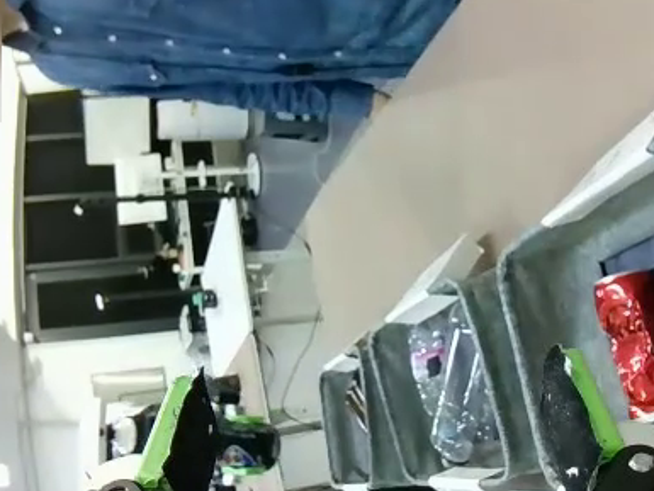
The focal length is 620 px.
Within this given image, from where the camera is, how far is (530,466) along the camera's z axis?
56.1cm

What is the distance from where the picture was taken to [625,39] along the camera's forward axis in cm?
48.1

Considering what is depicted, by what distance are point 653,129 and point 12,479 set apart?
5.358 m

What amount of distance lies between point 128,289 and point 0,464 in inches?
97.45

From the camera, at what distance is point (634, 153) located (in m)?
0.379

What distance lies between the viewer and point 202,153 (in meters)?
5.968

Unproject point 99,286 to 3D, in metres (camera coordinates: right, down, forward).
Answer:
(-2.427, 0.440, 6.283)

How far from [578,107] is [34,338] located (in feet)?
20.812

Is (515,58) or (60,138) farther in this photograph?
(60,138)

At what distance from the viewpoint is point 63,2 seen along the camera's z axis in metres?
0.719

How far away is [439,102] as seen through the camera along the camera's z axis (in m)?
0.810

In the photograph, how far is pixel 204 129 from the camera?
228.60 inches

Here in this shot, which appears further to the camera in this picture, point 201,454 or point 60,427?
point 60,427

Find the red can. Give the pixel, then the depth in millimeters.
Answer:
(634, 345), 459 millimeters

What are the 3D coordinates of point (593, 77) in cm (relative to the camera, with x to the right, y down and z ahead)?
(25.0, -15.8, 52.9)

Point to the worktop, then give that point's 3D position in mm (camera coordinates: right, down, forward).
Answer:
[624,17], at (263, -202, 479)

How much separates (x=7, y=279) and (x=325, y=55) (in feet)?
19.168

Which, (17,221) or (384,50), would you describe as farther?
(17,221)

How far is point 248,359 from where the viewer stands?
230.9 cm
